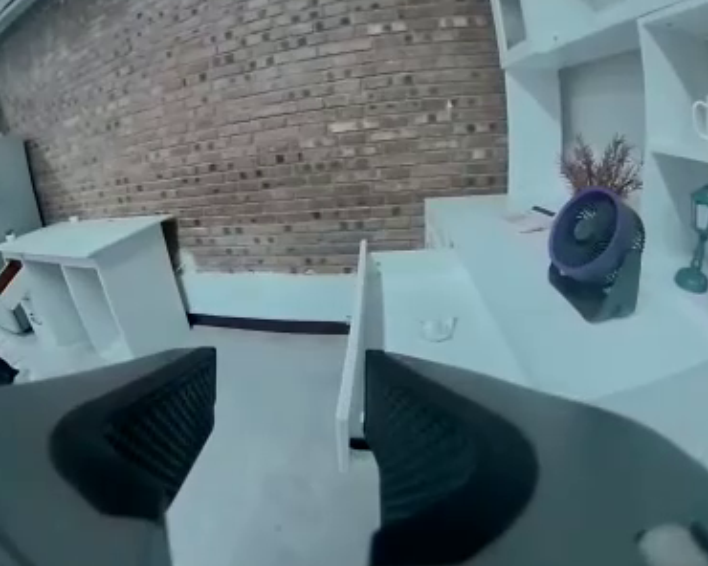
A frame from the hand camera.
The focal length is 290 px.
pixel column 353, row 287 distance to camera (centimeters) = 154
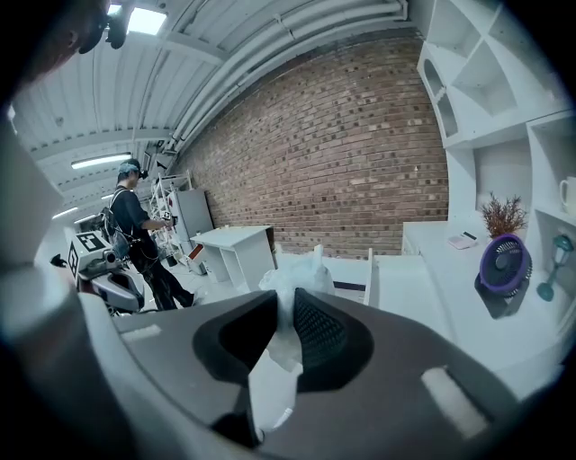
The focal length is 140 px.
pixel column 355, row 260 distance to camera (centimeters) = 127
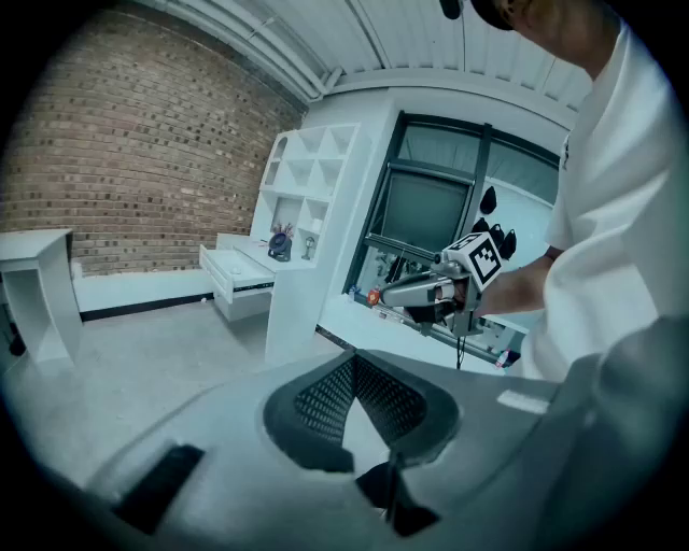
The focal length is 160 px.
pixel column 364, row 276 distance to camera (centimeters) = 187
